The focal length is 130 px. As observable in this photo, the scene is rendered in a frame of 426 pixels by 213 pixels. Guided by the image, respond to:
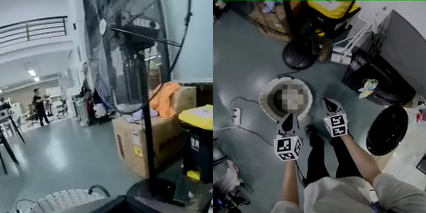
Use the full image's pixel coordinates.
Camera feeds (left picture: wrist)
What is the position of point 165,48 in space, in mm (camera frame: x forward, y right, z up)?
(1517, 693, 737)

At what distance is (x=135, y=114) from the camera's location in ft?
3.846

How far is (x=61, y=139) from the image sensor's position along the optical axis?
2.637m

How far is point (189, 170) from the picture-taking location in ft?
2.776

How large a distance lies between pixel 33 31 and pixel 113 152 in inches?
195.35

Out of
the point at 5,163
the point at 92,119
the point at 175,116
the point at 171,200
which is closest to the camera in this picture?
the point at 171,200

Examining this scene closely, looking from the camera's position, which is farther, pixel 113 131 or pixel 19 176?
pixel 113 131

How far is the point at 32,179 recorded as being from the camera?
1.345 m

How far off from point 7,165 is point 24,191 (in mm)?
1100

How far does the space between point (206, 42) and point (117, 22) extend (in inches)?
43.32

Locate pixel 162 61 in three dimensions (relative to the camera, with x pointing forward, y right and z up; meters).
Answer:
(1.585, 0.687, 0.598)

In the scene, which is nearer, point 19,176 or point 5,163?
point 19,176

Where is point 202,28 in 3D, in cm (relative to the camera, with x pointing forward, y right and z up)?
(106.5, 91.2, 83.3)

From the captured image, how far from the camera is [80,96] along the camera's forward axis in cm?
399.7

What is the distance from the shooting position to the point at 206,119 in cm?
62.6

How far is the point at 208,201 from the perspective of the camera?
467 millimetres

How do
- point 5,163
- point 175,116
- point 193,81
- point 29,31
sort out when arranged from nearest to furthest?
point 175,116
point 193,81
point 5,163
point 29,31

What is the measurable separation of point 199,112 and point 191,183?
0.505 metres

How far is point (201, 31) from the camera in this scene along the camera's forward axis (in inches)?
42.70

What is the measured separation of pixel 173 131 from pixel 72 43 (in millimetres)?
4711

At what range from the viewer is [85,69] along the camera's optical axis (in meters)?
3.486

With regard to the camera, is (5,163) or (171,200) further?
(5,163)

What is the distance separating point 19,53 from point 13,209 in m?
4.579
